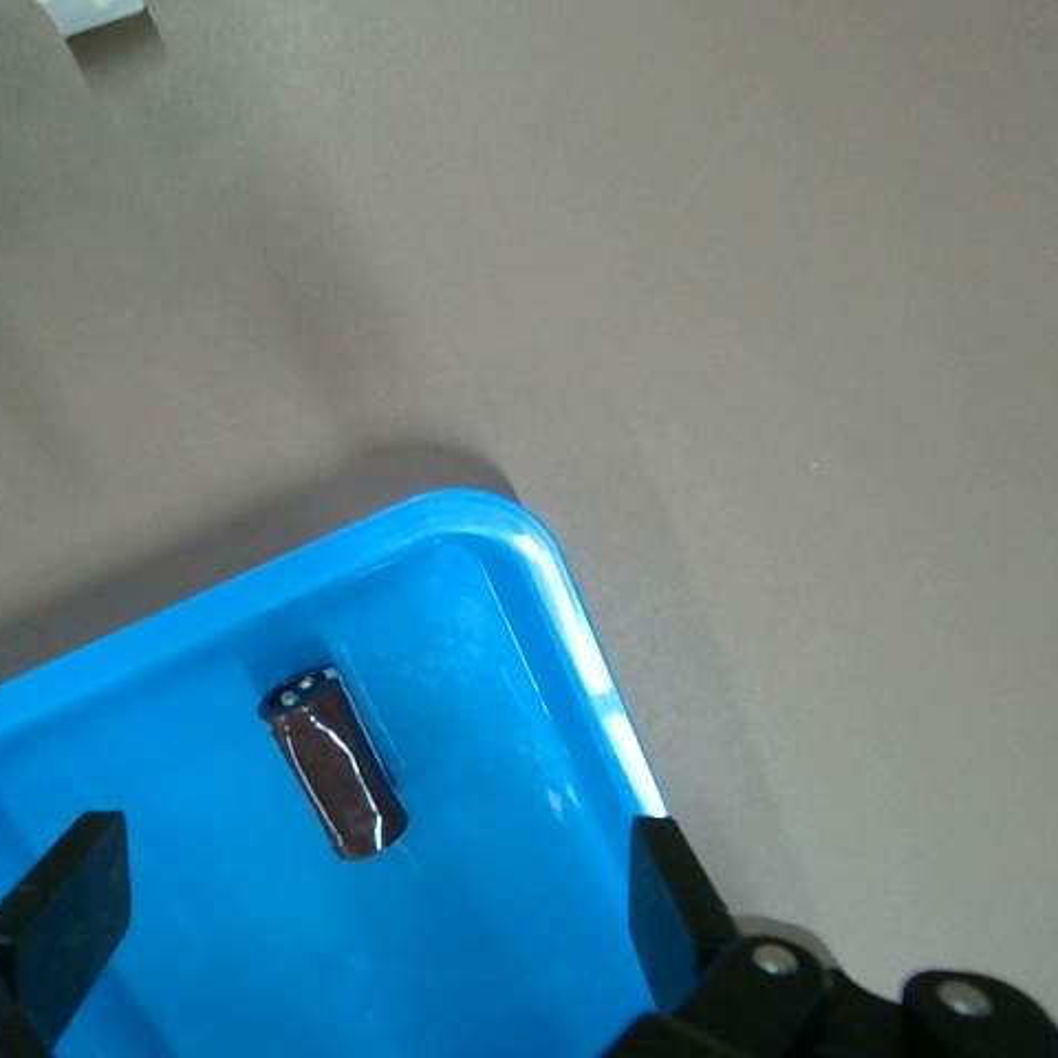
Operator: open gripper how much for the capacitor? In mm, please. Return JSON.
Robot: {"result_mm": 26}
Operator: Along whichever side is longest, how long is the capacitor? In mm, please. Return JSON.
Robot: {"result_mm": 66}
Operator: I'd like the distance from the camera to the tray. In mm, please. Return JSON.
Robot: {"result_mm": 260}
